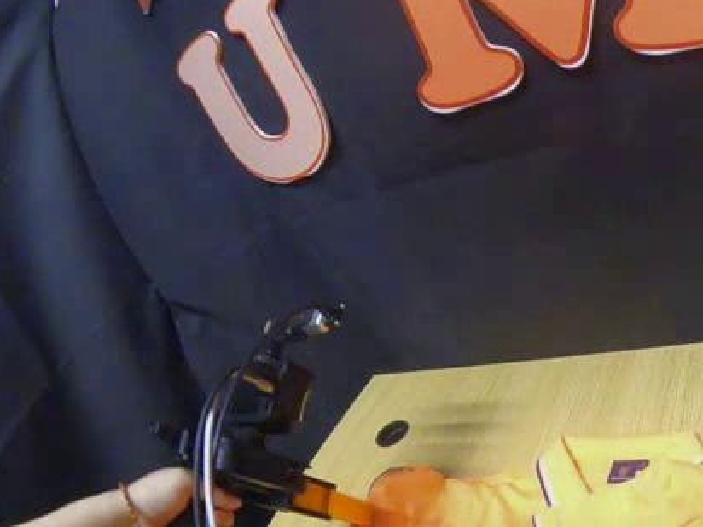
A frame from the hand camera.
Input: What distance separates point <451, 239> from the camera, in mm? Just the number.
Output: 652
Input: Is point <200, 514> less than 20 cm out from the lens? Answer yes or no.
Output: No
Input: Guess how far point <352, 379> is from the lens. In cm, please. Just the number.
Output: 93.6
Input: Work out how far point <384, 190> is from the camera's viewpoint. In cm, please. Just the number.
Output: 66.0
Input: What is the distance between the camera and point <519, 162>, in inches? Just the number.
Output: 20.9
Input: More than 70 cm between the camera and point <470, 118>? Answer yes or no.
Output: No
